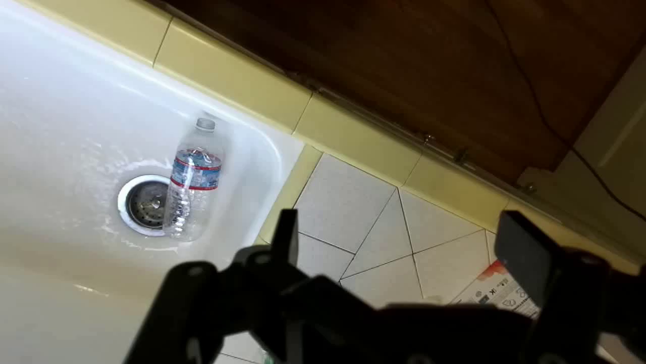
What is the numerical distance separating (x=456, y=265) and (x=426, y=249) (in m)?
0.058

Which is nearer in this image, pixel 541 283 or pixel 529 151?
pixel 541 283

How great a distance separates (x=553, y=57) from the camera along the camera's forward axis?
4.807 feet

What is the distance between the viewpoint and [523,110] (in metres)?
1.528

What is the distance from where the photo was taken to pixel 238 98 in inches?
15.82

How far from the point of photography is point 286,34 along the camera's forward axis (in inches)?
51.55

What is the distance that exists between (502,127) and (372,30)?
0.685 metres

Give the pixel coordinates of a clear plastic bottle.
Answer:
(196, 171)

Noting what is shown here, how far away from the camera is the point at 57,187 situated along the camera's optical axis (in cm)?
57.9

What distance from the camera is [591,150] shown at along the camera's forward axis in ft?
5.049

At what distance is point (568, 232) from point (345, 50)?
1.021m

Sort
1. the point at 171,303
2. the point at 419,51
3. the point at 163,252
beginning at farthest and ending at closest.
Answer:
the point at 419,51 > the point at 163,252 > the point at 171,303

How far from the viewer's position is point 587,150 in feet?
5.098

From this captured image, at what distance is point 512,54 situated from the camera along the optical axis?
1.436m

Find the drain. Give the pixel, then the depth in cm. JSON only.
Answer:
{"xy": [147, 204], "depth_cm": 61.7}

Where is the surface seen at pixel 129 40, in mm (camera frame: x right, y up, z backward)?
(-194, 141, -367)

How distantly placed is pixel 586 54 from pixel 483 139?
505 millimetres

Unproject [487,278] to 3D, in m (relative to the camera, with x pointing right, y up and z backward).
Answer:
(0.235, -0.137, -0.539)

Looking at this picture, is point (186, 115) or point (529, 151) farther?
point (529, 151)
